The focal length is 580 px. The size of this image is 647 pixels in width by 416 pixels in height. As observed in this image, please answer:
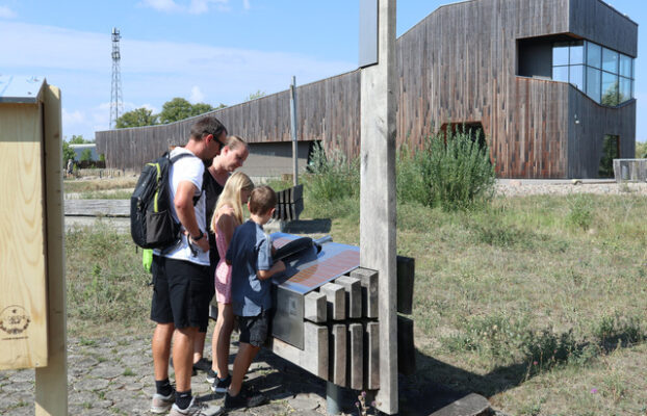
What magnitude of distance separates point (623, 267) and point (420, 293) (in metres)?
2.99

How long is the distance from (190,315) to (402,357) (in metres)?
1.25

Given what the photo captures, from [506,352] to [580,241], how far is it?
540cm

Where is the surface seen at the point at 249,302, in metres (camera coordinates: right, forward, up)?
(-0.46, 3.57, -0.58)

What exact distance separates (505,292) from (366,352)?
3580mm

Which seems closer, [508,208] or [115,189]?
[508,208]

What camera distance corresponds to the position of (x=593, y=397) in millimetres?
3715

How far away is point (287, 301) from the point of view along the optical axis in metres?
3.47

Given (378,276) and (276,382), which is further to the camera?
(276,382)

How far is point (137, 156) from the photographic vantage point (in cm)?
4700

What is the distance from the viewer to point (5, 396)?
3.85m

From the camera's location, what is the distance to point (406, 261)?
3.33 metres

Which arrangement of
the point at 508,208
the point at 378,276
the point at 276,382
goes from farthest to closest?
the point at 508,208, the point at 276,382, the point at 378,276

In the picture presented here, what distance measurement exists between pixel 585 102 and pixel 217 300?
2523 cm

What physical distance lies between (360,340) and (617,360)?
7.65ft

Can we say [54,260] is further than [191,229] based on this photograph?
No

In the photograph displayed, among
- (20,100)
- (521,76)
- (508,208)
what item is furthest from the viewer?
(521,76)

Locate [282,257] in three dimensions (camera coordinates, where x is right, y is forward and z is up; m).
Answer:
(-0.27, 3.78, -0.32)

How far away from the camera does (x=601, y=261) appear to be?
7723 mm

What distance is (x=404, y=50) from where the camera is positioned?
2802 centimetres

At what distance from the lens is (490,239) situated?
9.24 metres

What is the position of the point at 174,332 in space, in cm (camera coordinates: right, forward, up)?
(-96, 376, -80)

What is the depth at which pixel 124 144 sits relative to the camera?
158ft
